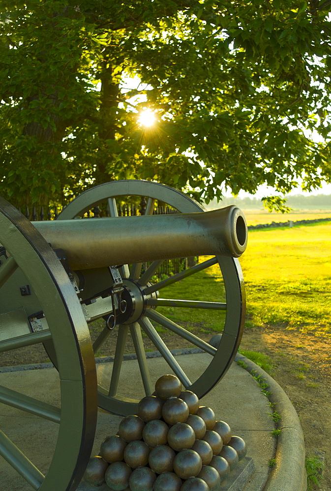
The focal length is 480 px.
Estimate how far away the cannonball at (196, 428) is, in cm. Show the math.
Opposite edges: (189, 414), (203, 437)
Real size ≈ 14.3 cm
Size in pixels = √((203 − 189)² + (437 − 414)²) = 27 px
Depth = focal length × real size ÷ size in pixels = 480 × 14.3 ÷ 27 = 254.2 cm
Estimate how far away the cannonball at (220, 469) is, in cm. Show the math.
Opposite edges: (213, 456), (227, 476)
Real size ≈ 13.0 cm
Size in pixels = √((227 − 213)² + (476 − 456)²) = 24 px
Depth = focal length × real size ÷ size in pixels = 480 × 13.0 ÷ 24 = 260.0 cm
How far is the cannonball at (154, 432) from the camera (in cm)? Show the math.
Opposite edges: (153, 420), (153, 447)
Real size ≈ 14.4 cm
Size in pixels = 447 − 420 = 27 px
Depth = focal length × real size ÷ size in pixels = 480 × 14.4 ÷ 27 = 256.0 cm
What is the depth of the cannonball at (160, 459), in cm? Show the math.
Opposite edges: (160, 445), (160, 474)
Real size ≈ 14.6 cm
Size in pixels = 474 − 445 = 29 px
Depth = focal length × real size ÷ size in pixels = 480 × 14.6 ÷ 29 = 241.7 cm
